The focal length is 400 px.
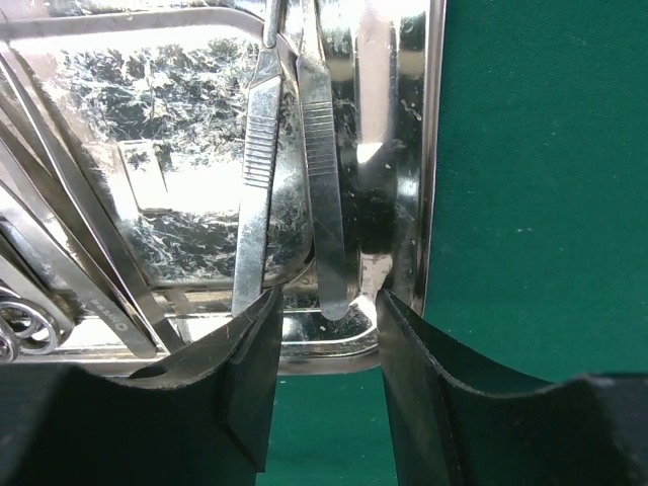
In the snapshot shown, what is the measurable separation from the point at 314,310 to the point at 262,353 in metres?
0.054

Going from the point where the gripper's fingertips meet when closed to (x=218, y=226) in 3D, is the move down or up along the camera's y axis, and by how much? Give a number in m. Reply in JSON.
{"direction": "up", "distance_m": 0.026}

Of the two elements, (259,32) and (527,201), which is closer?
(259,32)

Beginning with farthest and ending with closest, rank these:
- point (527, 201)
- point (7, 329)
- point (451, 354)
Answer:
point (7, 329), point (527, 201), point (451, 354)

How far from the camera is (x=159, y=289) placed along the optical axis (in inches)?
6.05

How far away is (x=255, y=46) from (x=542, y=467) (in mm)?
116

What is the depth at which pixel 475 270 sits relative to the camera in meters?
0.148

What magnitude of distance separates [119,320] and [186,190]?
62mm

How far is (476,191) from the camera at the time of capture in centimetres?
13.3

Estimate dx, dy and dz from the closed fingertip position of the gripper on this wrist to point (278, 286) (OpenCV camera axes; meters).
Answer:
(-0.019, -0.004, 0.003)

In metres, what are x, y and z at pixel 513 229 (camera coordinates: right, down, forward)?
(0.064, -0.007, 0.139)

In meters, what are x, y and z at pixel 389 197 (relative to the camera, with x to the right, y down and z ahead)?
(0.019, -0.017, 0.134)

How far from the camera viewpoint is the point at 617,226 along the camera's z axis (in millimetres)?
138

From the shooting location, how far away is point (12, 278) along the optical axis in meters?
0.148

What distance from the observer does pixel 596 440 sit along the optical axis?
0.031 metres

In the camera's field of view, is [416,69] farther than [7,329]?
No

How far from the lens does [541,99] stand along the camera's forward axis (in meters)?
0.119

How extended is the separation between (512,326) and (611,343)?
0.143 feet

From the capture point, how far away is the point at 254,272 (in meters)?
0.149

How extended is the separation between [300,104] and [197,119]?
32 millimetres

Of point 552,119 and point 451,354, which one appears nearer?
point 451,354

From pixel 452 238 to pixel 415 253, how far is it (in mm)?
14

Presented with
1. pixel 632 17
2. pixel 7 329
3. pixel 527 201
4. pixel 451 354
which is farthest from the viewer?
pixel 7 329

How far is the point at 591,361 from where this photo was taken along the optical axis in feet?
0.551

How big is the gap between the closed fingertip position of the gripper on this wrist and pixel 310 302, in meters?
0.010

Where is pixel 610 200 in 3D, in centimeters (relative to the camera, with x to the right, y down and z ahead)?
(9.4, -1.6, 13.4)

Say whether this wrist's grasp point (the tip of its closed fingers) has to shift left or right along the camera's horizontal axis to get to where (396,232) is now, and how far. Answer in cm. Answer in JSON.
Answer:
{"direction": "right", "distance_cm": 2.4}
